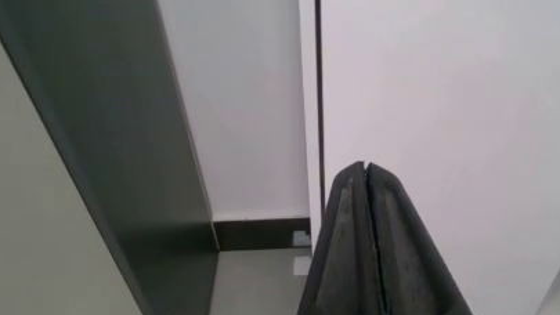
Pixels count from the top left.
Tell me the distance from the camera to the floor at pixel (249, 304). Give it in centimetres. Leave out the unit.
70.2
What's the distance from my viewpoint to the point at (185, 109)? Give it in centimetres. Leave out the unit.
63.6
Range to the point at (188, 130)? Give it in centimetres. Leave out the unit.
63.8
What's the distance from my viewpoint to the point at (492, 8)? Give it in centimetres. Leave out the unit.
27.5
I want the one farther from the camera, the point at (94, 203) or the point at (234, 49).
point at (234, 49)
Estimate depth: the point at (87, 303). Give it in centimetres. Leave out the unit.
45.7
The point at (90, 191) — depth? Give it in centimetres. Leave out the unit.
36.8
